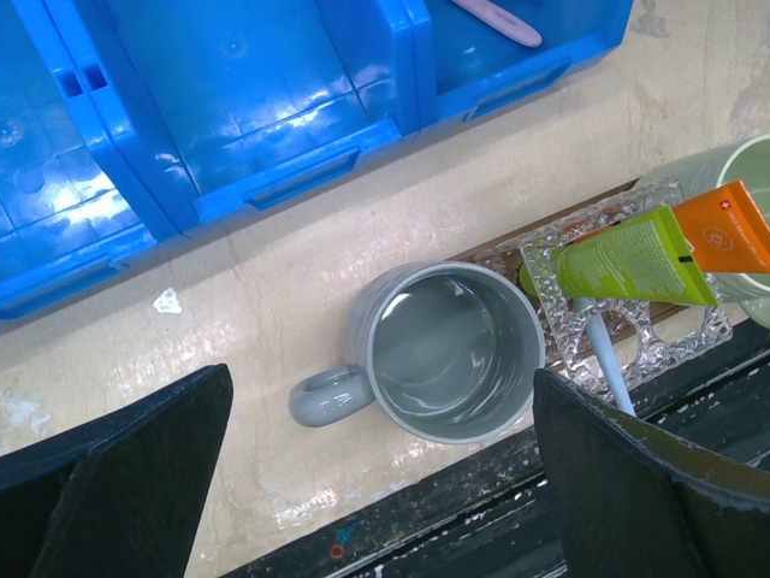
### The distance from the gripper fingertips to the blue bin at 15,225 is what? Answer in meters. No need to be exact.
Roughly 0.30 meters.

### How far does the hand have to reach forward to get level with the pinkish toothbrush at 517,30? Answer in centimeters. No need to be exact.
Roughly 32 centimeters.

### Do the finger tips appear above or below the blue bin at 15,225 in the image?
Below.

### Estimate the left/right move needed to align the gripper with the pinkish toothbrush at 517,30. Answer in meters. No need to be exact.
Right 0.09 meters.

